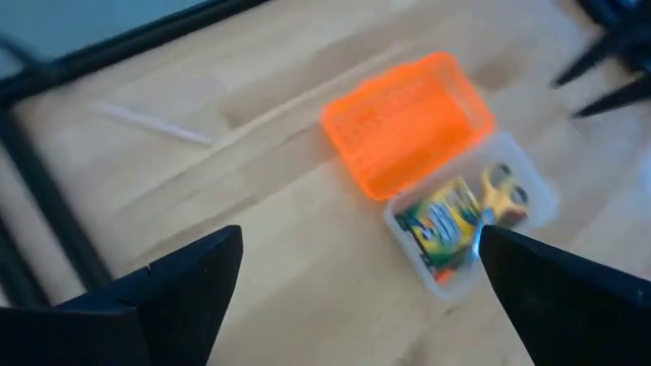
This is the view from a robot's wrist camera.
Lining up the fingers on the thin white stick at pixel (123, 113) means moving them 0.250 metres left and 0.006 metres up.
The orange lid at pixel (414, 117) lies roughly 0.382 metres from the fingertips.
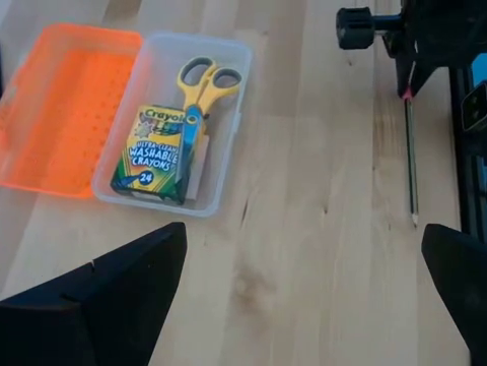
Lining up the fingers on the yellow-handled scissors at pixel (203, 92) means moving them 0.091 metres left and 0.028 metres up.
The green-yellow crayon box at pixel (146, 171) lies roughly 0.266 metres from the fingertips.
